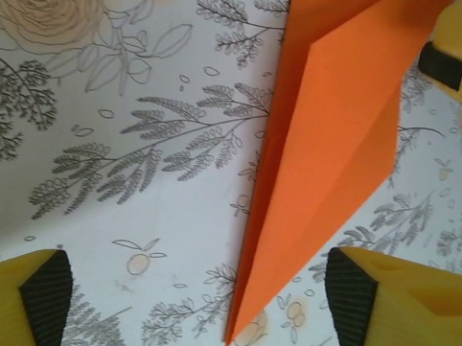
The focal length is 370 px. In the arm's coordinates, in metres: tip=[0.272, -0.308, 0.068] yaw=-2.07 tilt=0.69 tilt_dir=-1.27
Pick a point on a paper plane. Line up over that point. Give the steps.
Paper plane: pixel (332, 127)
Where the gripper would land: (127, 223)
Error right in the image ≈ 0.099 m
Error up in the image ≈ 0.035 m
Image right, in the arm's axes = (cos(yaw), sin(yaw)) = (cos(-2.07), sin(-2.07)) = (-0.479, -0.878)
Image up, in the arm's axes = (-sin(yaw), cos(yaw)) = (0.878, -0.479)
Move = error right × image right + error up × image up = 0.099 × (-0.479, -0.878) + 0.035 × (0.878, -0.479) = (-0.017, -0.104) m
Target = tip + move = (0.272, -0.308) + (-0.017, -0.104) = (0.255, -0.412) m
Distance to move = √((-0.017)² + (-0.104)²) = 0.105 m
Already lined up (within 0.02 m)? 0.105 ≥ 0.02, so no
